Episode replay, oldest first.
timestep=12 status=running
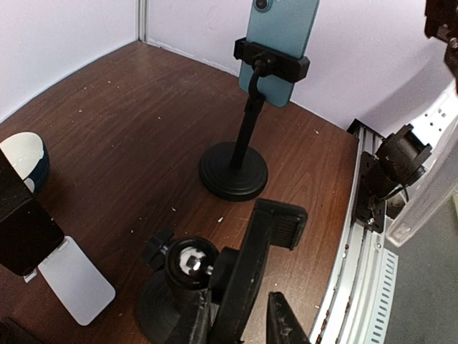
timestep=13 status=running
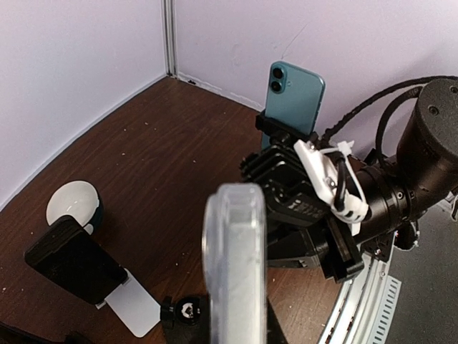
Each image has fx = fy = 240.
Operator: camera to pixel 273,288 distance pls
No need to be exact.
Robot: 376mm.
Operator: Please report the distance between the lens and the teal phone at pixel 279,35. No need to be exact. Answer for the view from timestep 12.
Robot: 222mm.
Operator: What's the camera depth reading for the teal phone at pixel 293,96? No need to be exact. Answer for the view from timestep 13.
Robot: 271mm.
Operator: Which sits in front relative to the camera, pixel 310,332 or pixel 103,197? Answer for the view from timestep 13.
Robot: Pixel 310,332.
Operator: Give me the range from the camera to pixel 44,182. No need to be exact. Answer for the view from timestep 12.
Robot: 282mm.
